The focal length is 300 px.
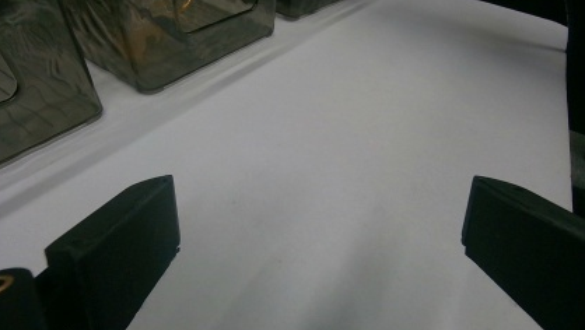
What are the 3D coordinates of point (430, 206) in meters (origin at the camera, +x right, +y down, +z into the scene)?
(0.079, 0.024, 0.174)

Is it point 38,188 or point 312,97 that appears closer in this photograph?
point 38,188

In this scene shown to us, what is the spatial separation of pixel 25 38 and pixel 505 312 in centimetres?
25.2

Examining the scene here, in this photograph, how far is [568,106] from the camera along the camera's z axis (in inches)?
11.00

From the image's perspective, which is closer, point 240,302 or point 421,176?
point 240,302

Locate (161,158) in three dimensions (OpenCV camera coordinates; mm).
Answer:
(-74, -4, 173)

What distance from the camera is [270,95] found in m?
0.227

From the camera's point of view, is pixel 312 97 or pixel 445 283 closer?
pixel 445 283

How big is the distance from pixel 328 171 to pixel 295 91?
0.082 meters

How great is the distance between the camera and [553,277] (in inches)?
2.43

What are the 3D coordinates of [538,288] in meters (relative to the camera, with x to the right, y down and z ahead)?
(0.053, 0.027, 0.064)

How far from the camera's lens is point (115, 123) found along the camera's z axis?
0.612ft

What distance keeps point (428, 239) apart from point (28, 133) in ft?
0.712

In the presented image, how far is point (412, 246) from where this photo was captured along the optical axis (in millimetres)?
155

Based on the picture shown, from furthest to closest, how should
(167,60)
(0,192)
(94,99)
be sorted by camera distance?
(167,60)
(94,99)
(0,192)

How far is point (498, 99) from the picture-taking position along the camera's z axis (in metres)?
0.268

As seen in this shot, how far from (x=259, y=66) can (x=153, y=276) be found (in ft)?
0.686

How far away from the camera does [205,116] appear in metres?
0.201

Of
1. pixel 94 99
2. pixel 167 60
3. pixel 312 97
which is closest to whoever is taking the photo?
pixel 94 99

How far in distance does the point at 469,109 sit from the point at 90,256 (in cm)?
27.4

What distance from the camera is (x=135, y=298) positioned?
6.8 centimetres

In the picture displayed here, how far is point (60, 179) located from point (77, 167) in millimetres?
10

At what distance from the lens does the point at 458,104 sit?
25.4 centimetres
